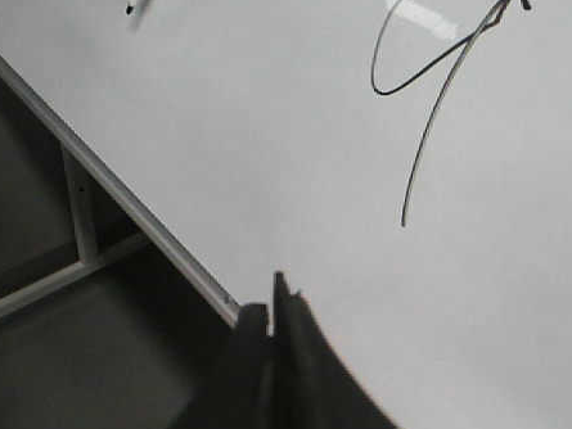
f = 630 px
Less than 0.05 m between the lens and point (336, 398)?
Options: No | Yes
No

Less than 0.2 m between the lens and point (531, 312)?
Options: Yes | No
No

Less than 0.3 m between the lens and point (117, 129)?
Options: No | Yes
No

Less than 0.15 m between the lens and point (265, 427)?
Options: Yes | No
Yes

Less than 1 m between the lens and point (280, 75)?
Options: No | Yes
Yes

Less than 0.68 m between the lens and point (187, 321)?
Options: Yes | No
No

